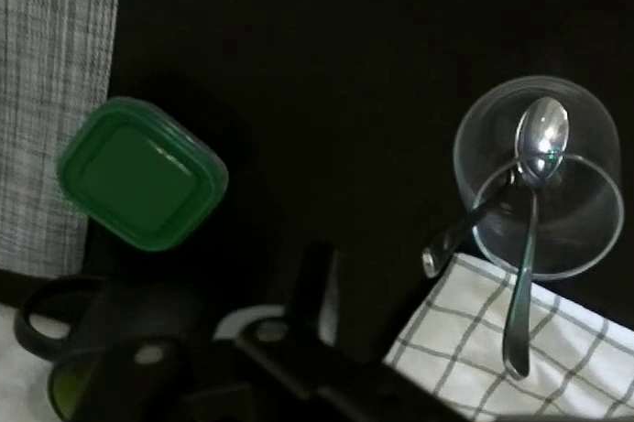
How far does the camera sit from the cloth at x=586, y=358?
Its depth is about 46 centimeters.
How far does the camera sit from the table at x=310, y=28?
Its depth is about 39 centimeters.
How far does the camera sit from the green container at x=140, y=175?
Its depth is about 41 centimeters.
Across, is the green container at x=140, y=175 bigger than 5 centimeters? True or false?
True.
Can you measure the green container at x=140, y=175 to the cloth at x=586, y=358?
I get 32 centimeters.
